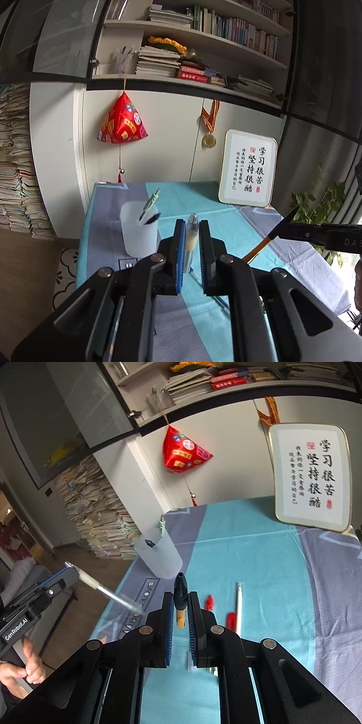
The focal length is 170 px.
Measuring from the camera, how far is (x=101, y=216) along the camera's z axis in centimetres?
39.4

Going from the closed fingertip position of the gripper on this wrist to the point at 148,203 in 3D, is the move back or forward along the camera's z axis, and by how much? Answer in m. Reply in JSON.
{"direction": "forward", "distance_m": 0.180}

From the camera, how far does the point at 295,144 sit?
0.833 meters

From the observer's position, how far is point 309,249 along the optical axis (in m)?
0.352

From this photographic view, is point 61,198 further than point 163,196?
Yes

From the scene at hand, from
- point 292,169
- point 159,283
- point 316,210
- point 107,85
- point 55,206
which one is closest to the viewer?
point 159,283

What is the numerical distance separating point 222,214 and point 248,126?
0.549 m

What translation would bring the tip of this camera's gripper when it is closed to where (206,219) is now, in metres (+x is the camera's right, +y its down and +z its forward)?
(0.058, 0.067, 0.321)

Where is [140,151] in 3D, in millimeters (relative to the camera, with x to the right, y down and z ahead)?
(-177, -128, 733)

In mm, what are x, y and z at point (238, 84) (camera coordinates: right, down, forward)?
(311, -541, 801)

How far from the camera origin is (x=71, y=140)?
56.6cm

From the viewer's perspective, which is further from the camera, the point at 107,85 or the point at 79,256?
the point at 107,85

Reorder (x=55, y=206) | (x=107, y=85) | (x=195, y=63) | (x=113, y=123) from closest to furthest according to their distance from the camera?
(x=113, y=123) < (x=107, y=85) < (x=55, y=206) < (x=195, y=63)

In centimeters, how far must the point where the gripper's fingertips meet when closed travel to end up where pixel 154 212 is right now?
19.5

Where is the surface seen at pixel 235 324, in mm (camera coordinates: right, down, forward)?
(18, 50, 41)

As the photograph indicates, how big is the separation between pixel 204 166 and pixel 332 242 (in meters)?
0.763

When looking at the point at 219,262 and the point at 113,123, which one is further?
the point at 113,123

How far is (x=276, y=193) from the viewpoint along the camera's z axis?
3.292 ft

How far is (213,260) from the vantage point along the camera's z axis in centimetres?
7.8

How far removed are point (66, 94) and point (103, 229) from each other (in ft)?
1.697

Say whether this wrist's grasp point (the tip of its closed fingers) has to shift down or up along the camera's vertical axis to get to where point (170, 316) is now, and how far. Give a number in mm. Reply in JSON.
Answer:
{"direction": "down", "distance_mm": 178}

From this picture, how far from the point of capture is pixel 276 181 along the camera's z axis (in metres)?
1.005

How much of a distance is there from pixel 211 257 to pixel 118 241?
31.1 cm

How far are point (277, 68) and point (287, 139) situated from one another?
0.460m

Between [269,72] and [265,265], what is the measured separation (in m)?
1.117

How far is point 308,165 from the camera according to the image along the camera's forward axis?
75.1 centimetres

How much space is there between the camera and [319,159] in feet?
2.203
